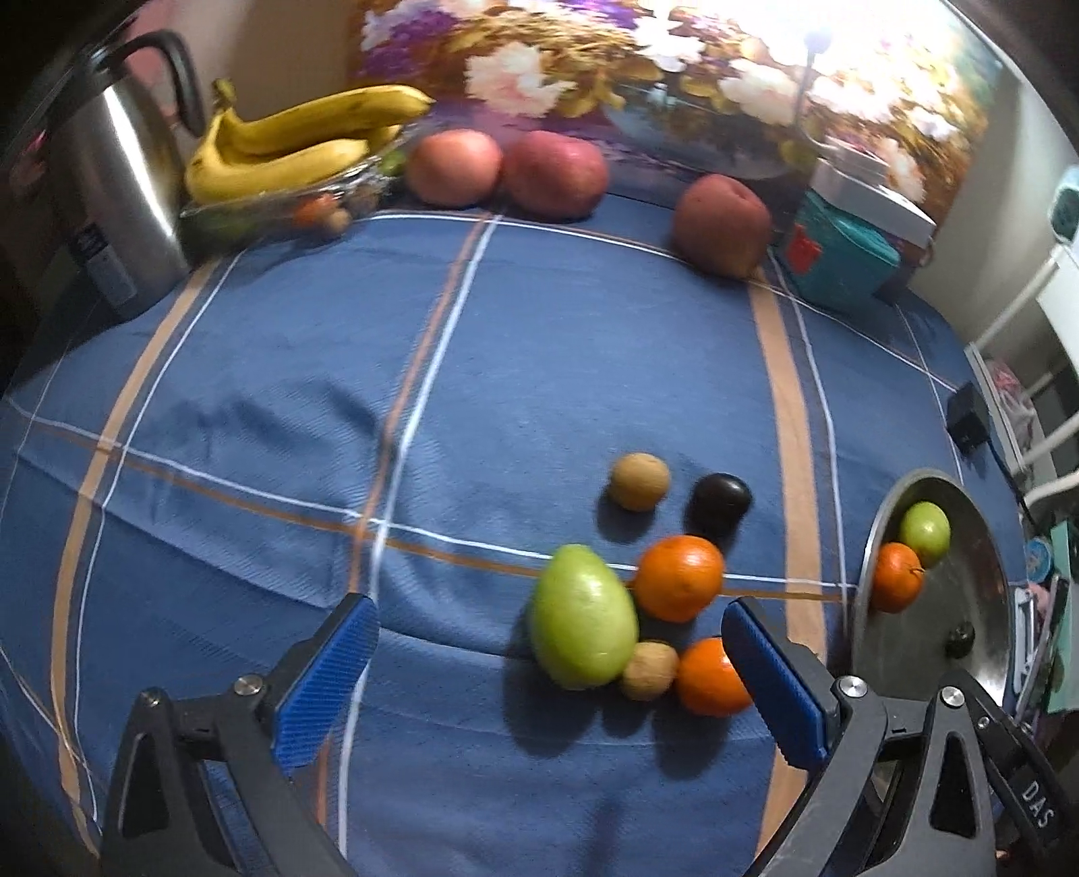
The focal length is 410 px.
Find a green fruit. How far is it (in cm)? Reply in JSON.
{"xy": [582, 616], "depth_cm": 13.3}
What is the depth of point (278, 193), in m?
0.189
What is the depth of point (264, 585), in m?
0.147
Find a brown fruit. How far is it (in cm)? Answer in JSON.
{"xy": [721, 233], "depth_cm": 22.7}
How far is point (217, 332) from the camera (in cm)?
19.8
